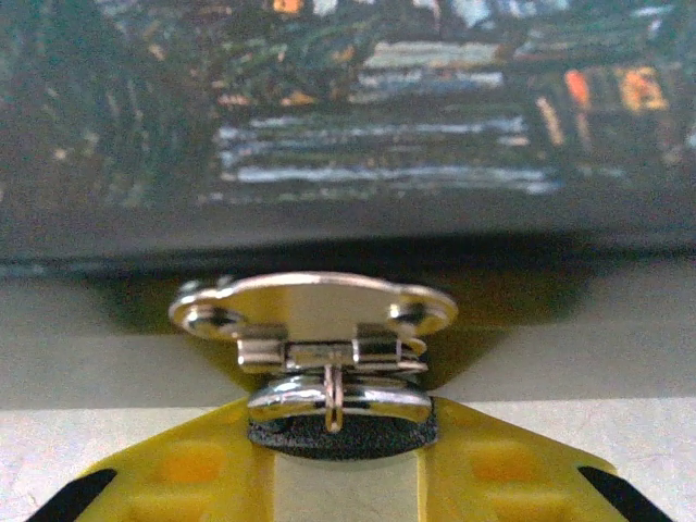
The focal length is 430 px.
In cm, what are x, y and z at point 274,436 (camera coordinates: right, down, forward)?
(-1.1, 2.9, 7.1)

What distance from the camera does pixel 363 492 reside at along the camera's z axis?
96 millimetres

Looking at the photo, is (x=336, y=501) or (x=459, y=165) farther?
(x=336, y=501)

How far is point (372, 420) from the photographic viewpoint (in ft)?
0.233

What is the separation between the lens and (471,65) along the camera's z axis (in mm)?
56

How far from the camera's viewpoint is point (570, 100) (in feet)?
0.179

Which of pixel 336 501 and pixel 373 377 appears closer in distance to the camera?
pixel 373 377

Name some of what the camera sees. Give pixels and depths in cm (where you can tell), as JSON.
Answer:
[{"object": "padlock", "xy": [337, 437], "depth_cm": 7.1}, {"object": "shiny shackle", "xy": [339, 396], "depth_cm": 6.6}, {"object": "metal hasp", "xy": [315, 307]}]

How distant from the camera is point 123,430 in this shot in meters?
0.106

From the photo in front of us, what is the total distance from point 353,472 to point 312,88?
0.083 meters

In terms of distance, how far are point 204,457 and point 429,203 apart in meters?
0.054

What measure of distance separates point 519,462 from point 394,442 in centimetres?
1.9

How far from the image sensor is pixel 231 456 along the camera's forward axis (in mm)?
69

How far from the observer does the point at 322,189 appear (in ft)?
0.171

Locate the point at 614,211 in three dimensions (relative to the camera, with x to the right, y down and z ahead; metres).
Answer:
(0.033, -0.006, 0.051)

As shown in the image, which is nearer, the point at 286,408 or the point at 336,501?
the point at 286,408

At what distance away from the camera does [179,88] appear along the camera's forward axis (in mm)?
57

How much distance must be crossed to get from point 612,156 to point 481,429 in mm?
48
